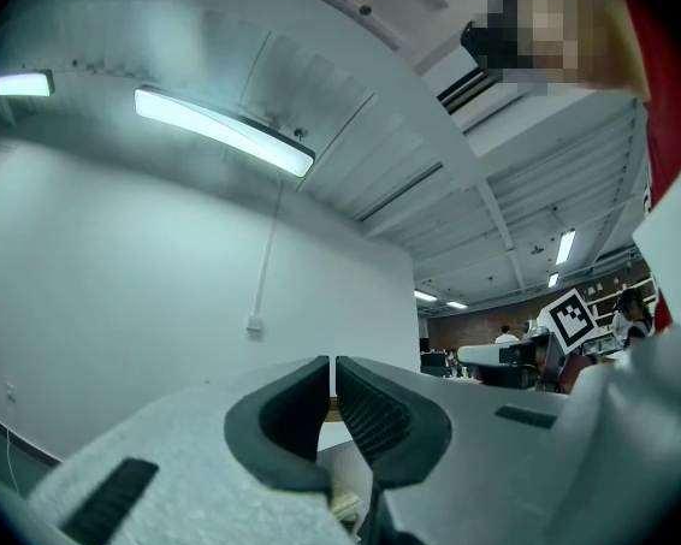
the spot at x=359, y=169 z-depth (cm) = 147
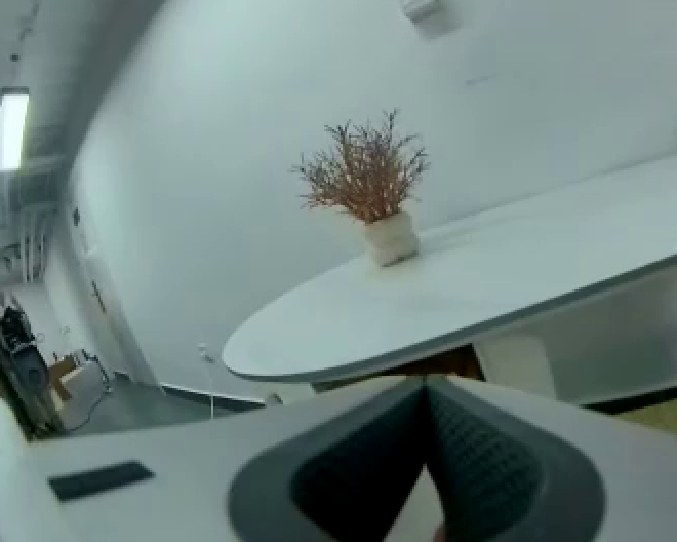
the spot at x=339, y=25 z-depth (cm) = 77
